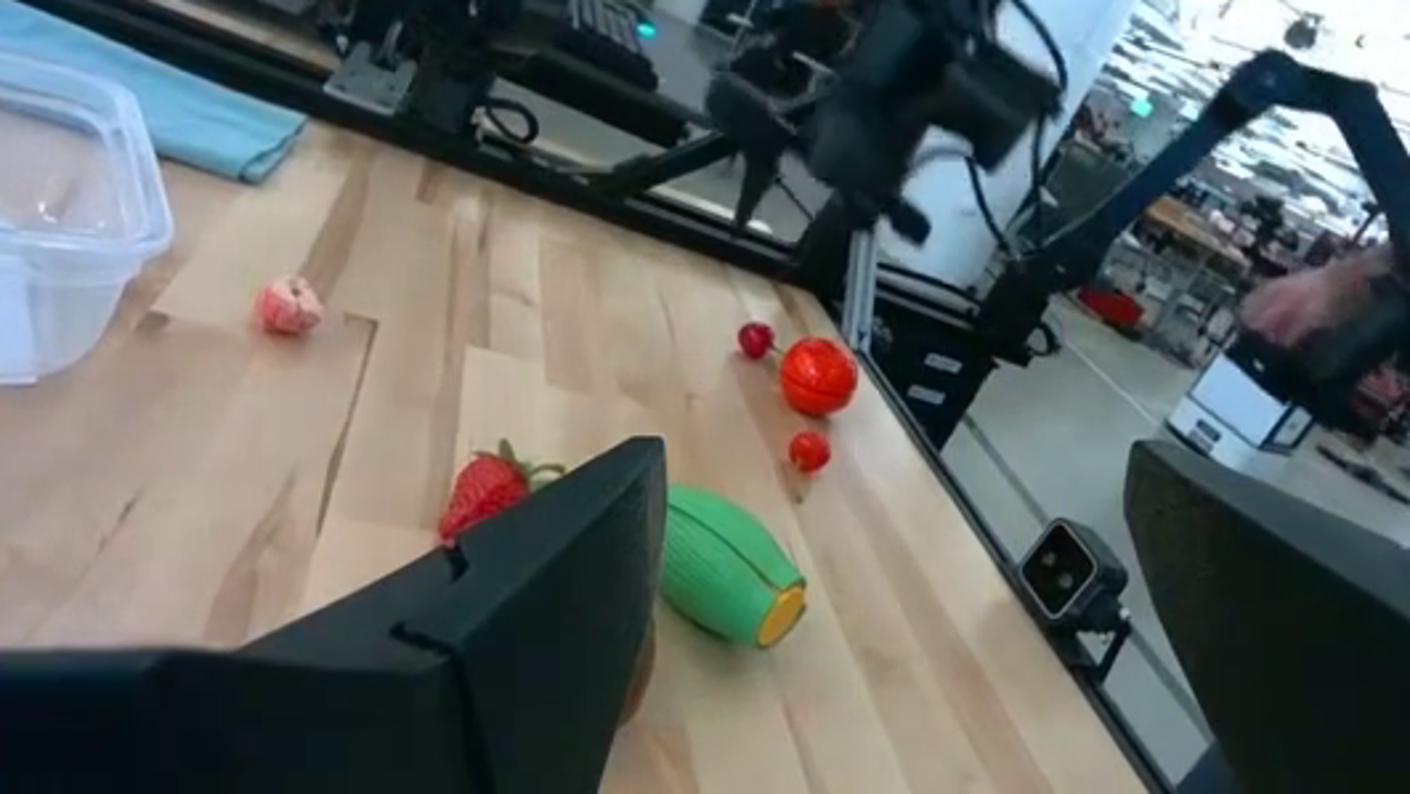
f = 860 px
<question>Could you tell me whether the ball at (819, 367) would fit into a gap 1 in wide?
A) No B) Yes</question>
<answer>A) No</answer>
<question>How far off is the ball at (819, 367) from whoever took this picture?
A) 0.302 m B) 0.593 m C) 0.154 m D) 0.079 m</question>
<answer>B) 0.593 m</answer>
